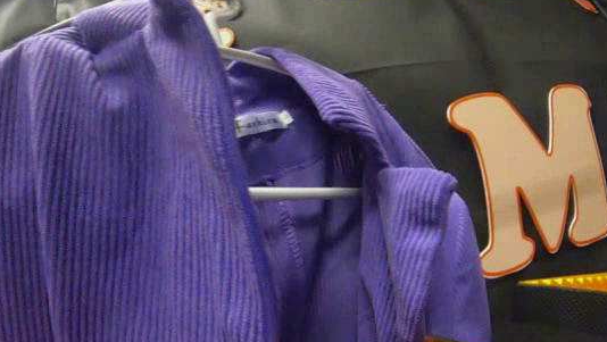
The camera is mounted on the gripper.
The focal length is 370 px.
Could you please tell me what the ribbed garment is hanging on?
A white hanger
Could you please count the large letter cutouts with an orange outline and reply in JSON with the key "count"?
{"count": 1}
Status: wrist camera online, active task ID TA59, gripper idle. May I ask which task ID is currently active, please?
TA59
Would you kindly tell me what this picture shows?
A purple ribbed garment with a collar is on a white hanger against a dark background, with a peach letter M outlined in orange to its right.
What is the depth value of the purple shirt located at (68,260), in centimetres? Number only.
8.7
